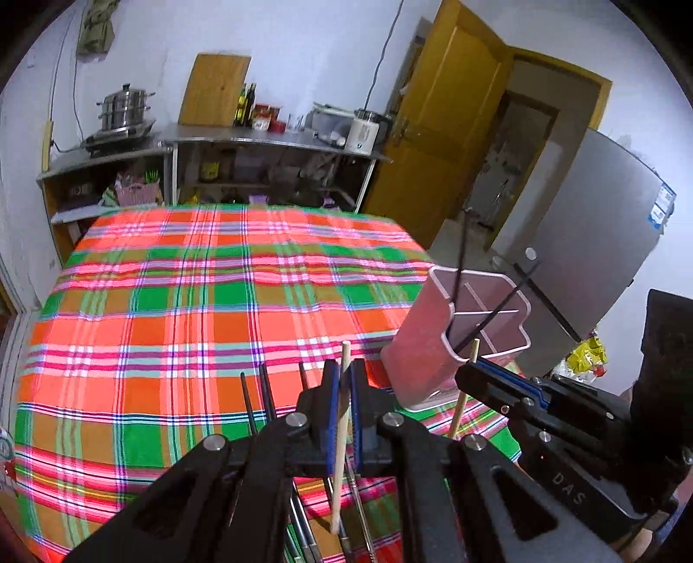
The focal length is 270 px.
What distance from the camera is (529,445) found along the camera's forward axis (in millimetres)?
81

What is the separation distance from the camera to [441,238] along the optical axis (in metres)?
2.61

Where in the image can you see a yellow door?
[438, 143]

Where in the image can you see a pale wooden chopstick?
[340, 455]

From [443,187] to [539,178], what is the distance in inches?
56.59

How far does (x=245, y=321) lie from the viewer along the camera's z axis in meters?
0.31

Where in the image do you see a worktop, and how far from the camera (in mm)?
(130, 329), 242 mm

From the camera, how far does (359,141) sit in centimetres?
117.8

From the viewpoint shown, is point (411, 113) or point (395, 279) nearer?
point (395, 279)

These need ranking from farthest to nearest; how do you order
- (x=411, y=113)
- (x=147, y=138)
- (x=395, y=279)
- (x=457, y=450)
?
(x=411, y=113)
(x=147, y=138)
(x=395, y=279)
(x=457, y=450)

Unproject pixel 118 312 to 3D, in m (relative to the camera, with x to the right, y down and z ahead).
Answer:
(-0.283, 0.019, 0.249)

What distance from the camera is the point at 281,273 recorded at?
1.274ft

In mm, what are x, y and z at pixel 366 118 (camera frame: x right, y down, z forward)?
(122, -901, 1117)

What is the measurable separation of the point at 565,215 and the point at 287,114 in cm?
152.9

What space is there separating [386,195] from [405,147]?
13.40 inches

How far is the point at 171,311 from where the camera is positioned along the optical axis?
0.921 feet

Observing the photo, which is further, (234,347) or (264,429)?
(234,347)

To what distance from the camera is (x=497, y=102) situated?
1.31 m

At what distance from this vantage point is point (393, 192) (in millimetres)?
1600

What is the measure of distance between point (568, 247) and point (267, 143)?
1348 mm
